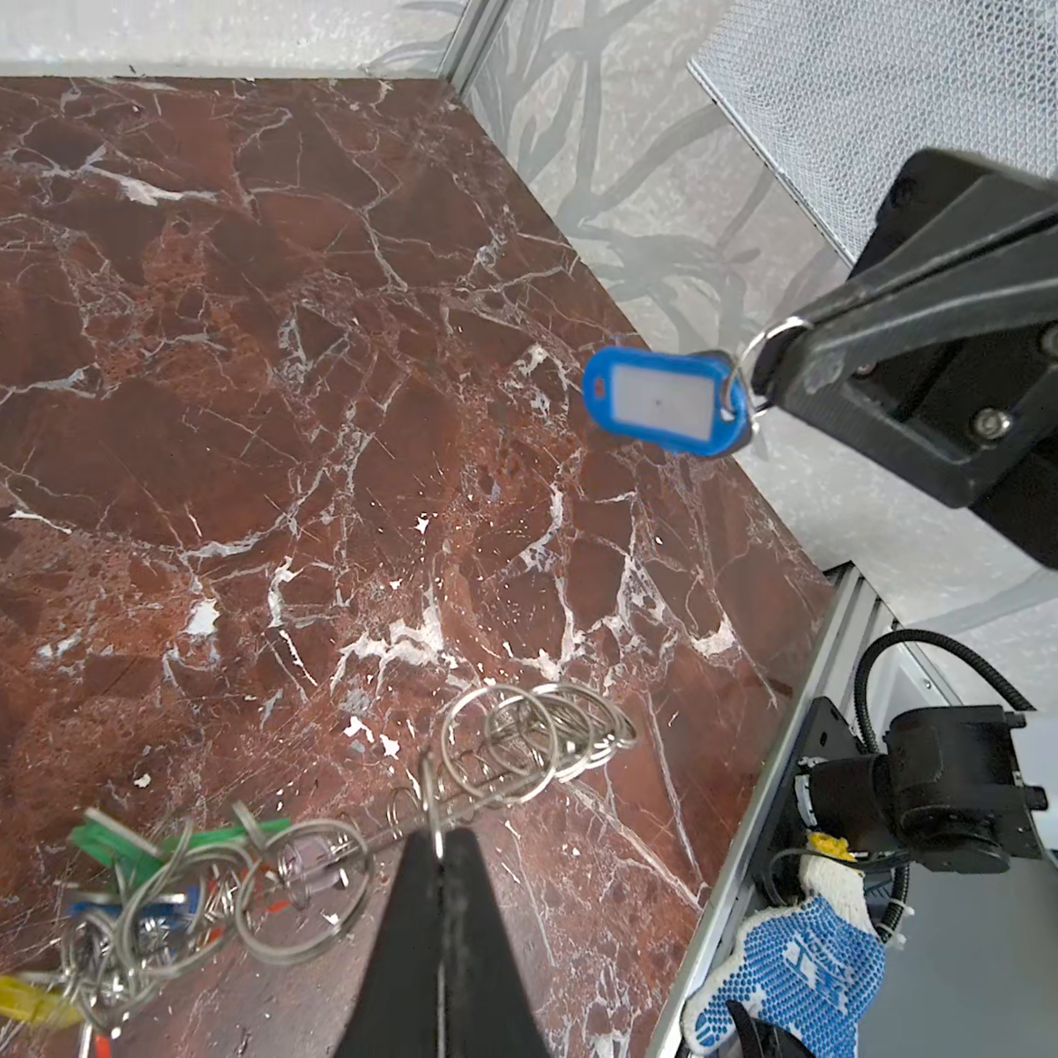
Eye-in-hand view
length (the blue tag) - 4.0cm
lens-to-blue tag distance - 14.5cm
